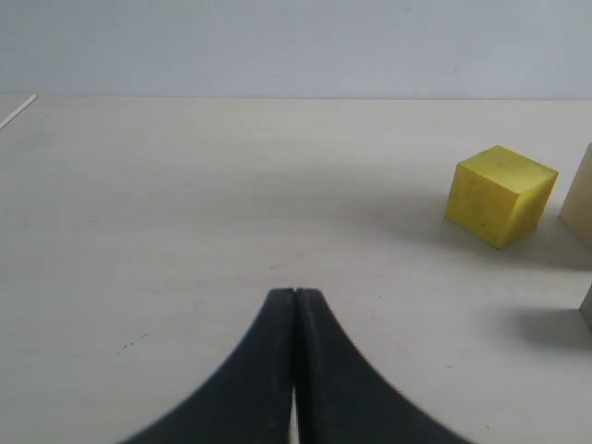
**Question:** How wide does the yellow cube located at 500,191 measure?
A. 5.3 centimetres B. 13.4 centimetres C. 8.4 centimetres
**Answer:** C. 8.4 centimetres

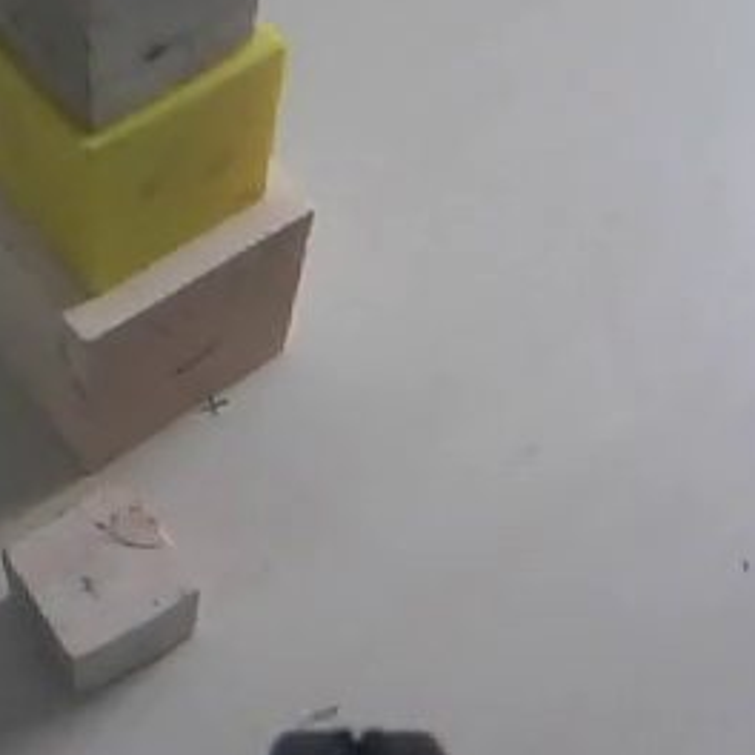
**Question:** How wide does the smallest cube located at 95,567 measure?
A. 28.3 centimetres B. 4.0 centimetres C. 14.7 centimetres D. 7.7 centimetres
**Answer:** B. 4.0 centimetres

